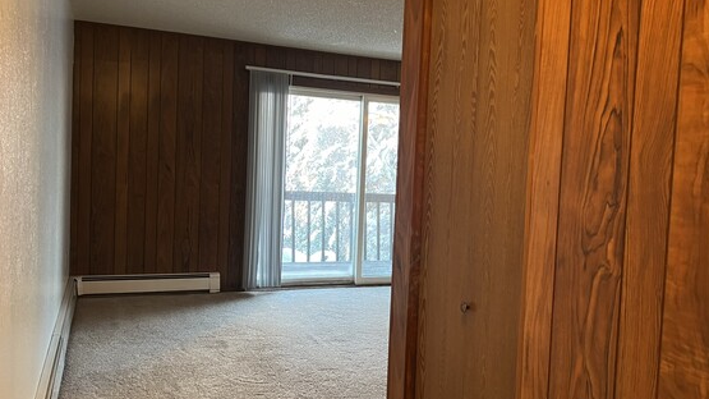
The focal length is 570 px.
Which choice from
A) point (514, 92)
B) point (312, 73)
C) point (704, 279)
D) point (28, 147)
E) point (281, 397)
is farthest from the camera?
point (312, 73)

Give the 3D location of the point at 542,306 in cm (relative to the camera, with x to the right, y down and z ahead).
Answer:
(34, 19, 101)

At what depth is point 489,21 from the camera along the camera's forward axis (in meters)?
1.23

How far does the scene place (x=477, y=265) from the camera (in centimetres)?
126

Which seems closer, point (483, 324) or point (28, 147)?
point (483, 324)

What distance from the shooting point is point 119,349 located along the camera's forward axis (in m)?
3.41

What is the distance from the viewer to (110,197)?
188 inches

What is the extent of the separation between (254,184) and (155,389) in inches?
98.7

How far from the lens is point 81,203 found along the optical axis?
15.3ft

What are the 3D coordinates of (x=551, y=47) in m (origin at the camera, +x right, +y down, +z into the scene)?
(0.34, -0.27, 0.99)

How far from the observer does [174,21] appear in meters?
4.48

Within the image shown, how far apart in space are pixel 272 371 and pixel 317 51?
3.21m

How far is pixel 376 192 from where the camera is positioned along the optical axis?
5701 mm

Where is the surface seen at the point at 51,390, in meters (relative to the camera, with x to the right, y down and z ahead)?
(-1.35, 0.85, 2.55)

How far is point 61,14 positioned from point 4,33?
2069 millimetres

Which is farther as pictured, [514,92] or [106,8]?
[106,8]

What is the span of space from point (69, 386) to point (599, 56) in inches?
112

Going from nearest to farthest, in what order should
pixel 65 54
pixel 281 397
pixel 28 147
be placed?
pixel 28 147
pixel 281 397
pixel 65 54

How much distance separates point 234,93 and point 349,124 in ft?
3.76

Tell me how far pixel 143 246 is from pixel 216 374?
216cm

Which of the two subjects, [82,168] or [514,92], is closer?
[514,92]

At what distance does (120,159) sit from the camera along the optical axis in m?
4.78

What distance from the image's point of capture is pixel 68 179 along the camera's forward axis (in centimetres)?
434
